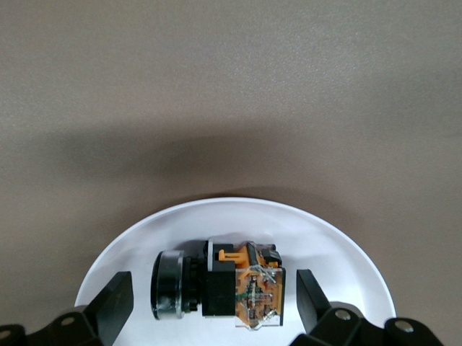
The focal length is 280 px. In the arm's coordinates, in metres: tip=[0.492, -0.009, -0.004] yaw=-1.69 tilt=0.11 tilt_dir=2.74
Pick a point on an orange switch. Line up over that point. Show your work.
Orange switch: pixel (220, 285)
Spot straight below the gripper: (214, 275)
Offset right in the picture ≈ 0.006 m
Offset up in the picture ≈ 0.012 m (measured parallel to the ground, though from here the point appears below the landing spot)
Picture right, in the arm's axes = (cos(yaw), sin(yaw)) = (cos(-1.69), sin(-1.69)) = (-0.119, -0.993)
Picture up, in the arm's axes = (-sin(yaw), cos(yaw)) = (0.993, -0.119)
Move = offset right × picture right + offset up × picture up = 0.006 × (-0.119, -0.993) + 0.012 × (0.993, -0.119) = (0.011, -0.007) m
New position = tip + move = (0.492, -0.009) + (0.011, -0.007) = (0.503, -0.016) m
Distance to move = √(0.011² + (-0.007)²) = 0.013 m
Already lined up (within 0.02 m)? 0.013 < 0.02, so yes
